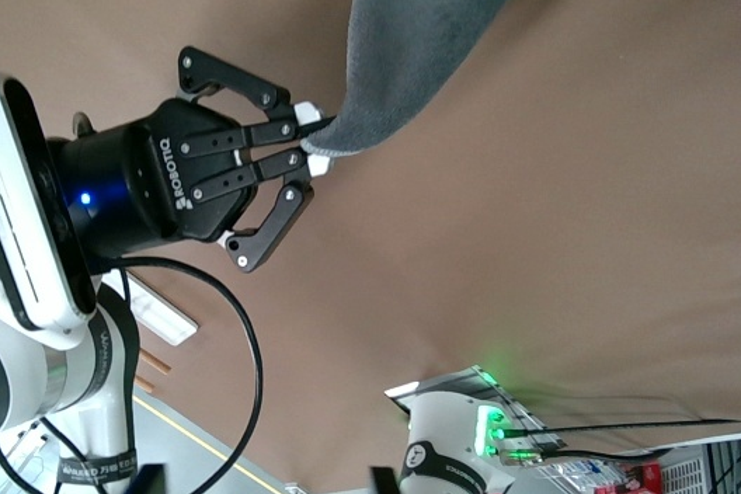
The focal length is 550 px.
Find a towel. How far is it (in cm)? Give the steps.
Location: (416, 38)
Edge pixels: (351, 12), (446, 80)
Apparent size = √((446 − 351)² + (80 − 12)²) = 117 px
Physical size ≈ 7.1 cm
Depth = focal length × physical size ÷ apparent size = 550 × 7.1 ÷ 117 = 33.4 cm
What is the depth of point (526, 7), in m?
0.445
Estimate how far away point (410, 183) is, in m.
0.617
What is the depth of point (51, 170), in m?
0.293
